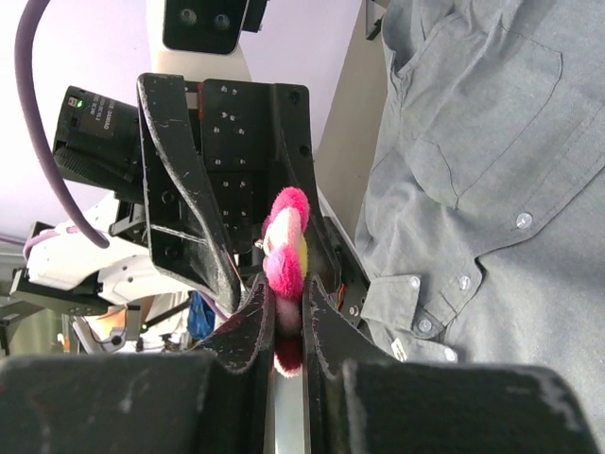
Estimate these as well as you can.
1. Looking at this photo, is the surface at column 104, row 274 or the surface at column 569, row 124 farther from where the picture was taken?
the surface at column 104, row 274
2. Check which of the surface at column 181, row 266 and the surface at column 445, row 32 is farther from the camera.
the surface at column 445, row 32
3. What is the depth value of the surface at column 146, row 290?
19.2 in
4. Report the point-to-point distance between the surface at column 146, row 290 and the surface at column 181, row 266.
13.1 in
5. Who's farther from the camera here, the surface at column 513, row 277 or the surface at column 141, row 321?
the surface at column 141, row 321
